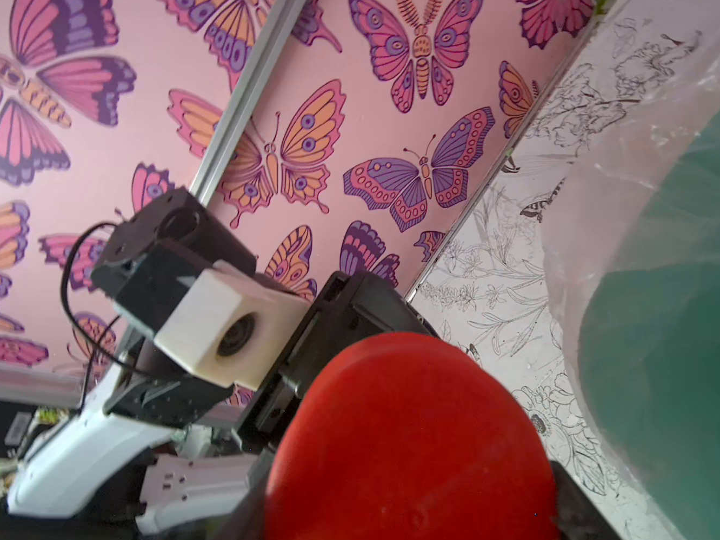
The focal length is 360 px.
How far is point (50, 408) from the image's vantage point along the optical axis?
2.224 feet

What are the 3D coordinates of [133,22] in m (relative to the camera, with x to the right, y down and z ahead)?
(-0.270, -0.281, 0.495)

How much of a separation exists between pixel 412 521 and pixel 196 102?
591 mm

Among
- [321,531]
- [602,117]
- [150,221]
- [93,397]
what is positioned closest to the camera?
[321,531]

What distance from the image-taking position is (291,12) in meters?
0.50

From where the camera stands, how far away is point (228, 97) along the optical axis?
55.2cm

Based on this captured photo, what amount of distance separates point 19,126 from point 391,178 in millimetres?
497

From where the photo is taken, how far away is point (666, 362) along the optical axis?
15.5 cm

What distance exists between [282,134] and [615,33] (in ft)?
1.71

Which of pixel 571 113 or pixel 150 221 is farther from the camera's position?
pixel 571 113

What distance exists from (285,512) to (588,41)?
72.1cm

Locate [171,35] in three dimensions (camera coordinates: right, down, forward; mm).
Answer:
(-234, -276, 507)

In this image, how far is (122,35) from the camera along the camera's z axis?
499mm

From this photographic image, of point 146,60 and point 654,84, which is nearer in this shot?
point 654,84

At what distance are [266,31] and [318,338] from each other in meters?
0.45

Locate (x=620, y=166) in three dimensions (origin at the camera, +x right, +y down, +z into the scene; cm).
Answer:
(12.1, -4.5, 15.5)

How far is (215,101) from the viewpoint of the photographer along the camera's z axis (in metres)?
0.55

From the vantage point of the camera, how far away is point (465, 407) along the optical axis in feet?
0.25

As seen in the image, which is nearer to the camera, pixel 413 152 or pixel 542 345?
pixel 542 345

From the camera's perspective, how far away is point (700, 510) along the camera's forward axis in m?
0.10

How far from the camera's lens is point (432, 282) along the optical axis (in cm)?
66.6

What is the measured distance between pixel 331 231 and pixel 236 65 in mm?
272

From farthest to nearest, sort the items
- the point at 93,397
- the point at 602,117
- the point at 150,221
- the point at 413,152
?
the point at 413,152
the point at 602,117
the point at 93,397
the point at 150,221
